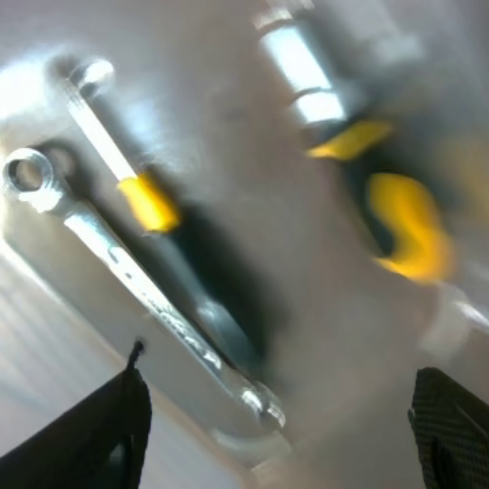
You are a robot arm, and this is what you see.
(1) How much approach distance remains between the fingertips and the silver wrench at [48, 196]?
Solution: The silver wrench at [48, 196]: 95 millimetres.
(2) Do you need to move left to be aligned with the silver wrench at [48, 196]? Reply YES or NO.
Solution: YES
